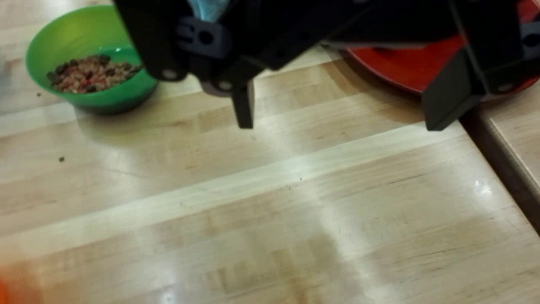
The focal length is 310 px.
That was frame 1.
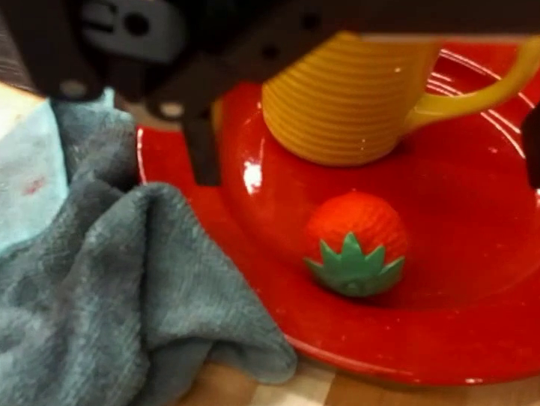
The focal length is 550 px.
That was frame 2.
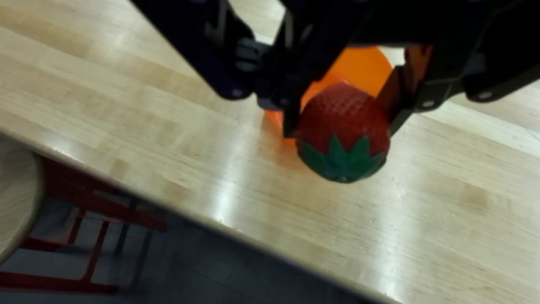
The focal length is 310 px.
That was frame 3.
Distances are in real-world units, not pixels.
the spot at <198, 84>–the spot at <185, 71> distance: 0.024 m
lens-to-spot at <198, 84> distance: 0.357 m
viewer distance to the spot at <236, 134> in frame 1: 0.332 m
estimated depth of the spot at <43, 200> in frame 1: 0.295 m
